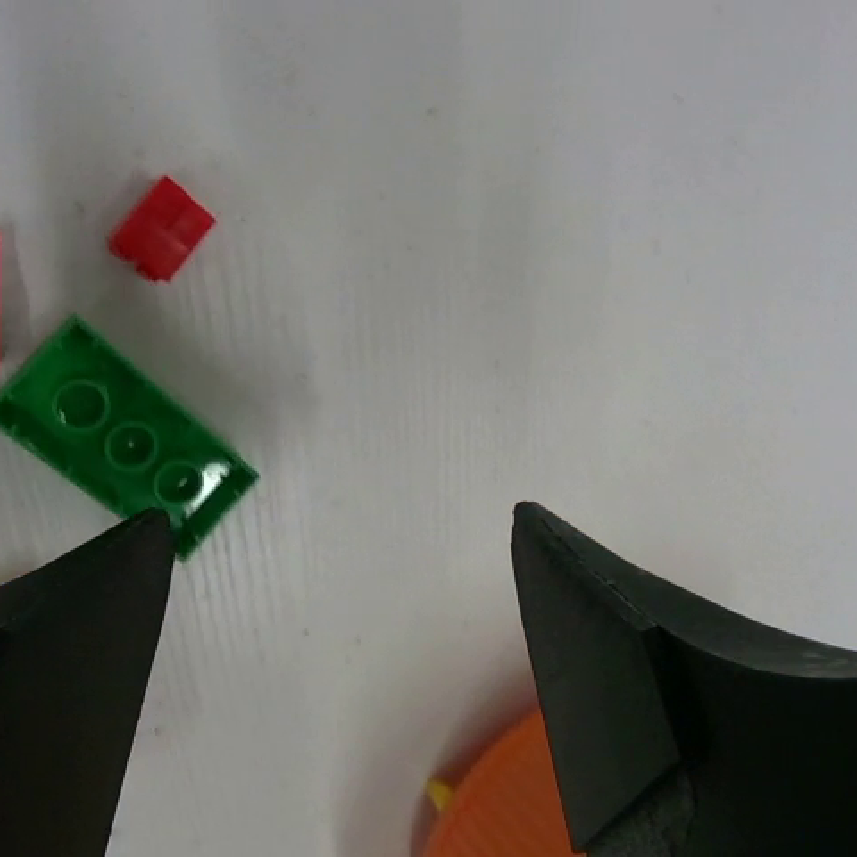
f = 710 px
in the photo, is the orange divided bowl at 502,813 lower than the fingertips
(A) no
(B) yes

B

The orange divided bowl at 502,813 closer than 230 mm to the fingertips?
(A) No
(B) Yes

B

